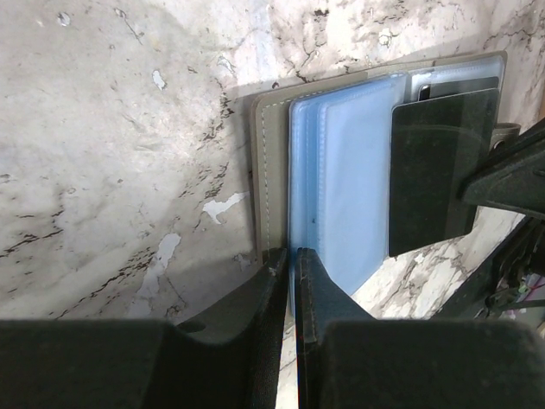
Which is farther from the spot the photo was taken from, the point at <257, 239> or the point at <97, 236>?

The point at <257, 239>.

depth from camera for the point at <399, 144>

16.4 cm.

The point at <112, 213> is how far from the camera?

10.7 cm.

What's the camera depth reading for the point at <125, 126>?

10.2 cm.

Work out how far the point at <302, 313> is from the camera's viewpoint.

8.3 cm.

